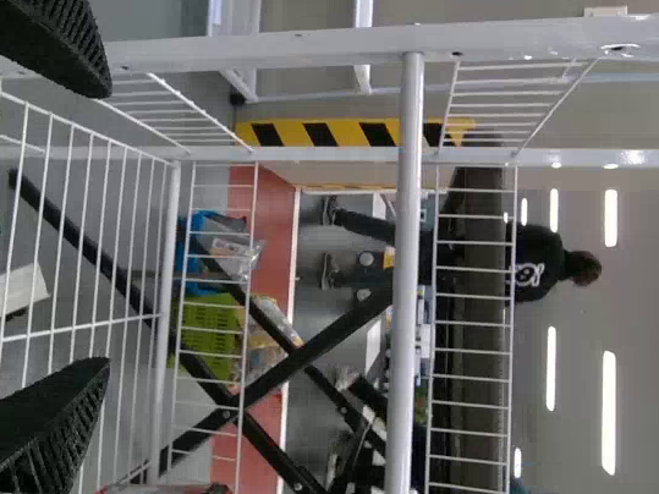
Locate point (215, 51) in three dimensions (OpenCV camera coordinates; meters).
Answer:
(-0.065, -0.111, 0.266)

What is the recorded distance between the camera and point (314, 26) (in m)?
1.608

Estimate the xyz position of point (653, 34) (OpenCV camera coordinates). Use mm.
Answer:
(152, -100, 227)

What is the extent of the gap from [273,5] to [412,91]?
5.214ft

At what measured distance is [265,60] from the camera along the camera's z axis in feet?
0.868

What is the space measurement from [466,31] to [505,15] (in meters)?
1.458

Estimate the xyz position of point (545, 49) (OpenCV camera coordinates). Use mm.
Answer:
(107, -98, 237)

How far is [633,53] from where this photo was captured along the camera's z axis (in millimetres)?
241

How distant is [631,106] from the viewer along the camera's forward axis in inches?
54.93

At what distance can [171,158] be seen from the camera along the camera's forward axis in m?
0.554

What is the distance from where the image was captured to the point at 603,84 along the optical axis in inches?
55.58

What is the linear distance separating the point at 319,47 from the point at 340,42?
0.012 metres

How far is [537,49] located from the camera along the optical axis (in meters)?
0.238

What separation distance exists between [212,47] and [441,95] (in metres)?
1.363

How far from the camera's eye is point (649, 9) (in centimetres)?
140.4

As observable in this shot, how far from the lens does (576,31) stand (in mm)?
233
